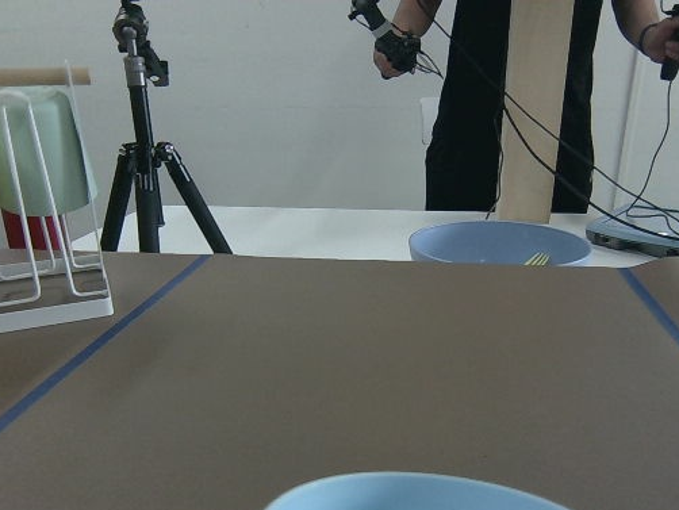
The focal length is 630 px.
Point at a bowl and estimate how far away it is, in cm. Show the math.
Location: (465, 242)
Opposite edges: (409, 242), (587, 242)
Apparent span = 587 − 409 = 178 px
Actual span ≈ 19.6 cm
Depth = focal length × actual span ÷ apparent span = 630 × 19.6 ÷ 178 = 69.4 cm
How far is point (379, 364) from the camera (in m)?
0.403
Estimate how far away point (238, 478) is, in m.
0.295
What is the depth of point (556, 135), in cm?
109.6
